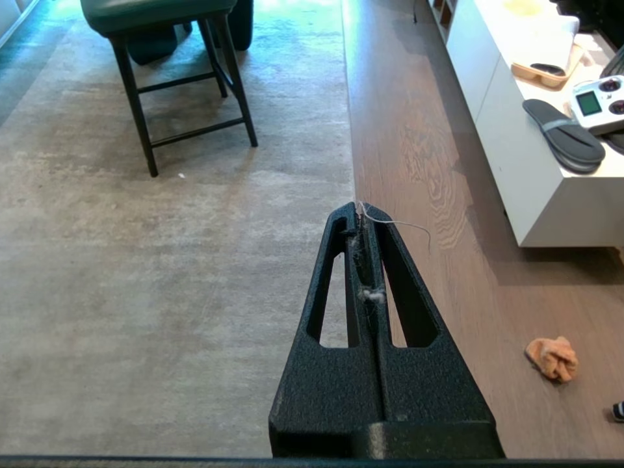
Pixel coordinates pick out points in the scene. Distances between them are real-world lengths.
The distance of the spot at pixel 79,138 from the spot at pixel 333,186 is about 1.07 meters.
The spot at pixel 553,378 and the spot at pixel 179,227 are 1.23 meters apart.
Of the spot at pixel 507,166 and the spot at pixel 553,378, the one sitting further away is the spot at pixel 507,166.
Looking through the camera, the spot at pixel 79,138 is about 1.74 meters away.
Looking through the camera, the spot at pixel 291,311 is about 1.24 meters away.
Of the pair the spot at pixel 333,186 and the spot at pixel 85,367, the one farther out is the spot at pixel 333,186.
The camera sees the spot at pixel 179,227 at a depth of 1.45 meters.
